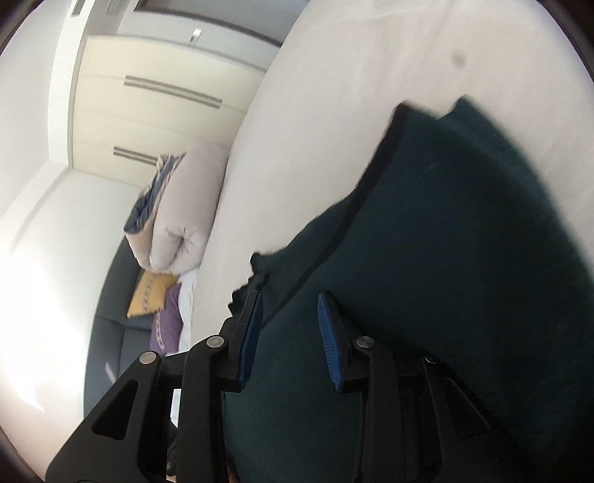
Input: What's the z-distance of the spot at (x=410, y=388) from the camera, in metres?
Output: Looks like 0.063 metres.
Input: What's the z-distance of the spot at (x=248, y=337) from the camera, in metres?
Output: Looks like 0.086 metres.
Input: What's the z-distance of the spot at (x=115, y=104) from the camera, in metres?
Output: Looks like 1.530 metres.
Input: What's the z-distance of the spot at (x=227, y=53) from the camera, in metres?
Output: Looks like 1.570 metres.
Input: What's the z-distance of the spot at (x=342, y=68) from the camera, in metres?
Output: Looks like 0.216 metres.
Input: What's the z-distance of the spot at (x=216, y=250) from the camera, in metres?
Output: Looks like 0.666 metres.
